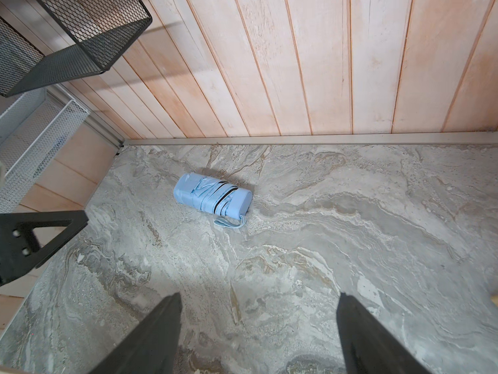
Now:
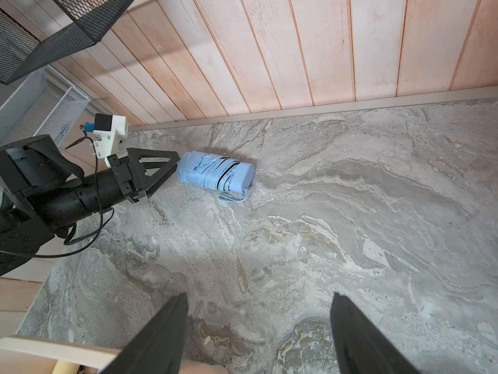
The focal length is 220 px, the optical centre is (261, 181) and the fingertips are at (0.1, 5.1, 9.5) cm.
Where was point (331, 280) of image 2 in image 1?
[325, 317]
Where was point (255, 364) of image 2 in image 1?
out of view
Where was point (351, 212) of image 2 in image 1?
[346, 247]
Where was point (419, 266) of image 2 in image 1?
[412, 308]
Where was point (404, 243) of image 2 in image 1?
[398, 283]
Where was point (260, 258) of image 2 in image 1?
[255, 289]
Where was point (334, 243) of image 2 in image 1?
[329, 278]
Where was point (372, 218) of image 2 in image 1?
[367, 255]
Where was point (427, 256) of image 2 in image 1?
[420, 299]
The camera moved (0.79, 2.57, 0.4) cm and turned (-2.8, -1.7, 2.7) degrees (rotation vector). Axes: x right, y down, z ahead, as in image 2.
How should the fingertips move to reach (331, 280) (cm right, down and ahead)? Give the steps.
Match in image 1: (325, 317)
Lens distortion: small, but non-square pixels can throw off triangulation
Depth by eye ≈ 28.3 cm
Right of the camera ≈ 9.1 cm
Down from the camera ≈ 11.9 cm
From the fingertips = (right, down, depth) - fingertips = (9.1, 11.9, 28.3) - (0.1, 5.1, 9.5) = (9.0, 6.8, 18.8) cm
Between the fingers? no
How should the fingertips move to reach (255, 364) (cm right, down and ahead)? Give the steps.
Match in image 1: out of view, so can't triangulate
Depth by eye ≈ 27.6 cm
Right of the camera ≈ -0.6 cm
Down from the camera ≈ 21.4 cm
From the fingertips = (right, down, depth) - fingertips = (-0.6, 21.4, 27.6) - (0.1, 5.1, 9.5) = (-0.7, 16.3, 18.1) cm
Between the fingers? no
